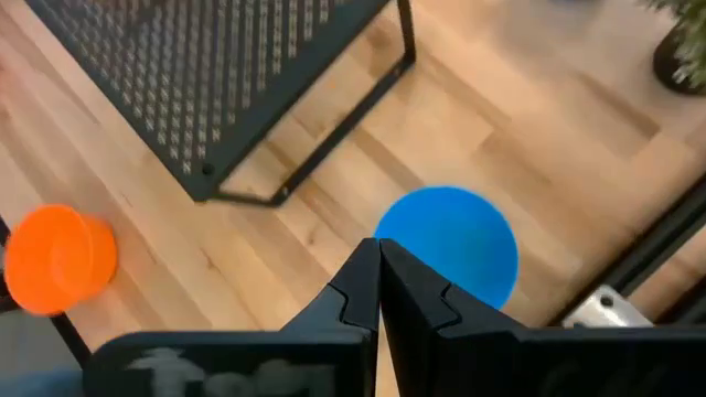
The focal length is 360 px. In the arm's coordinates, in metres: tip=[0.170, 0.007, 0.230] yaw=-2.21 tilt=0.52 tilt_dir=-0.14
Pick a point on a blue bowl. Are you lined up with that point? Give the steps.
Blue bowl: pixel (458, 245)
Where the gripper would land: (430, 239)
Offset right in the image: about 0.025 m
Offset up in the image: about -0.005 m
Image right, in the arm's axes = (cos(yaw), sin(yaw)) = (cos(-2.21), sin(-2.21)) = (-0.597, -0.803)
Image up, in the arm's axes = (-sin(yaw), cos(yaw)) = (0.803, -0.597)
Move = offset right * image right + offset up * image up = 0.025 * (-0.597, -0.803) + (-0.005) * (0.803, -0.597) = (-0.019, -0.017) m
New position = tip + move = (0.170, 0.007) + (-0.019, -0.017) = (0.151, -0.010) m
Distance to move = sqrt((-0.019)^2 + (-0.017)^2) = 0.025 m
Lined up (within 0.02 m)? 0.025 >= 0.02, so no
